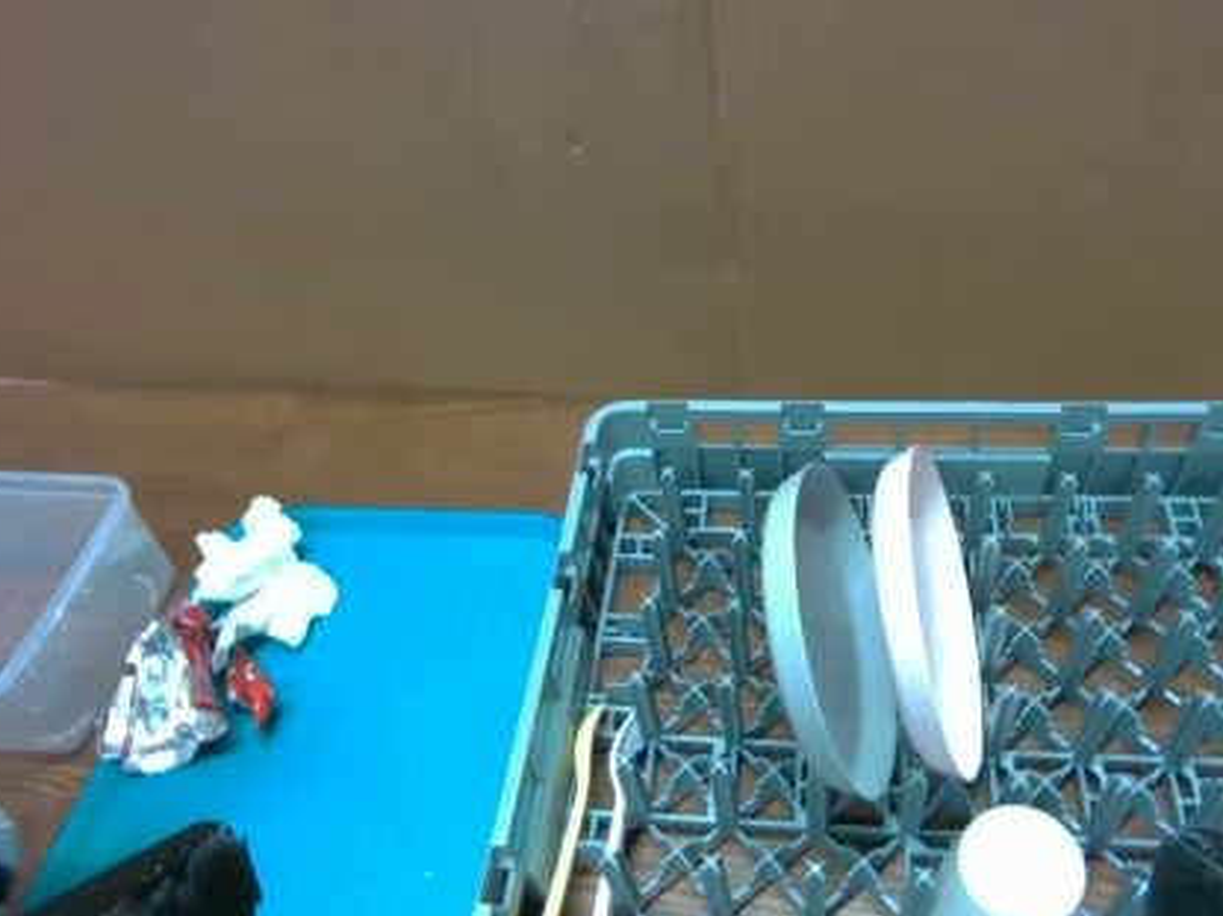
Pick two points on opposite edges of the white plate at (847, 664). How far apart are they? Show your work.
Physical size ≈ 16.4 cm
Edge pixels: (797, 475), (853, 795)
Size in pixels = √((853 − 797)² + (795 − 475)²) = 325 px
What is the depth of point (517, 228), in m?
0.71
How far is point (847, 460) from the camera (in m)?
0.68
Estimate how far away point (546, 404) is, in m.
0.84
